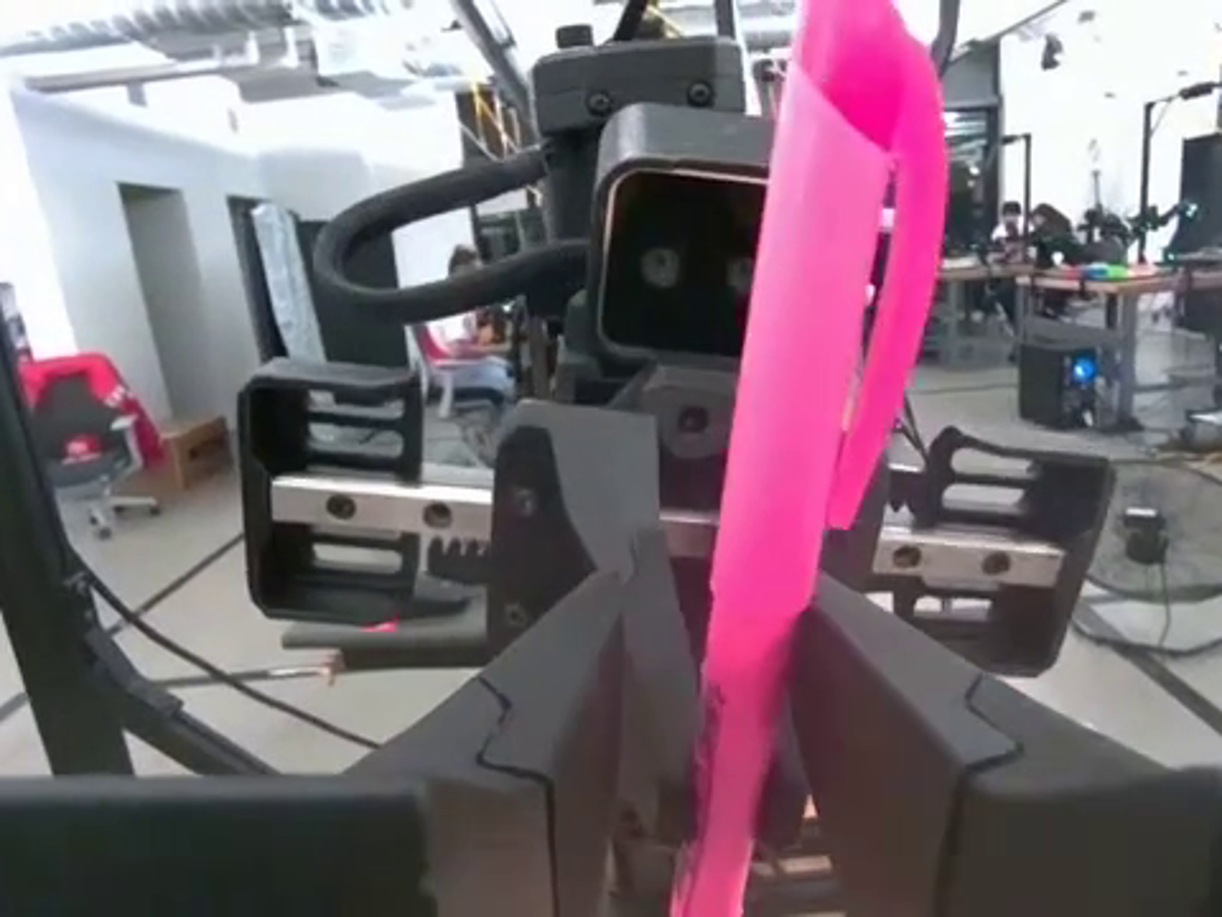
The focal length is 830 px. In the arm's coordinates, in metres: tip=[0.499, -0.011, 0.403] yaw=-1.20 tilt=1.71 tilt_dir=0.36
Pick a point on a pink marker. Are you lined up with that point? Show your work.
Pink marker: pixel (805, 383)
Going straight down, the gripper lands at: (718, 720)
Offset right in the picture ~ 0.012 m
Offset up in the picture ~ -0.011 m (measured in the arm's xy plane; from this camera angle, the point appears above the landing spot)
Picture right, in the arm's axes = (cos(yaw), sin(yaw)) = (cos(-1.20), sin(-1.20)) = (0.362, -0.932)
Picture up, in the arm's axes = (-sin(yaw), cos(yaw)) = (0.932, 0.362)
Move = offset right * picture right + offset up * picture up = 0.012 * (0.362, -0.932) + (-0.011) * (0.932, 0.362) = (-0.006, -0.015) m
Goal = tip + move = (0.499, -0.011) + (-0.006, -0.015) = (0.493, -0.026) m
Length of the move = sqrt((-0.006)**2 + (-0.015)**2) = 0.016 m
Lined up (within 0.02 m)? 0.016 < 0.02, so yes
